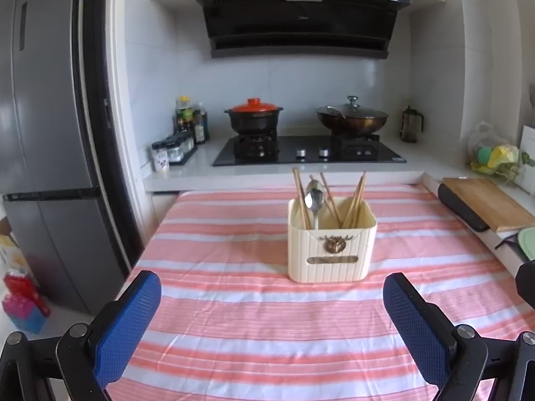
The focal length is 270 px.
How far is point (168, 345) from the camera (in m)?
0.36
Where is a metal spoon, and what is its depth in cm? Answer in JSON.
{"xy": [314, 199], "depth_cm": 54.0}
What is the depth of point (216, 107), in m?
1.34
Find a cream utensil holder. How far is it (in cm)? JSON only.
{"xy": [328, 254], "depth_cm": 46.6}
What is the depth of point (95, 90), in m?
0.67
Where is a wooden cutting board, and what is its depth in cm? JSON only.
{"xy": [479, 194], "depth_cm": 63.3}
